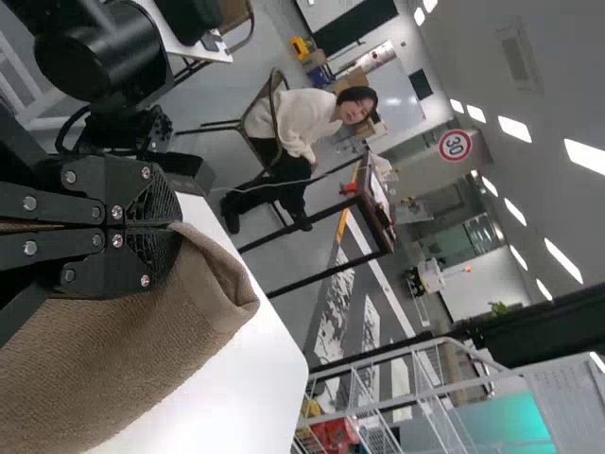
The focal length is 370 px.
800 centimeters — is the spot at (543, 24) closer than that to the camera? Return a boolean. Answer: True
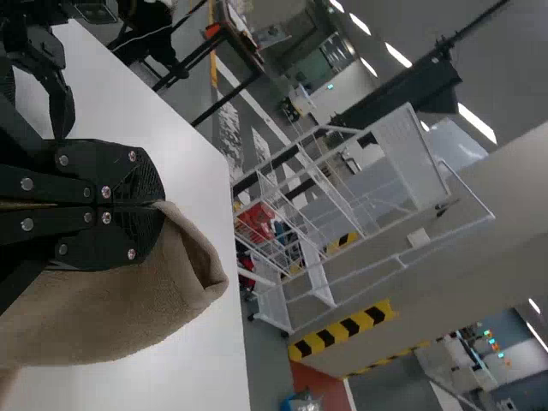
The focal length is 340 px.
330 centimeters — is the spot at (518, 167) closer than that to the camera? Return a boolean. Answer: True
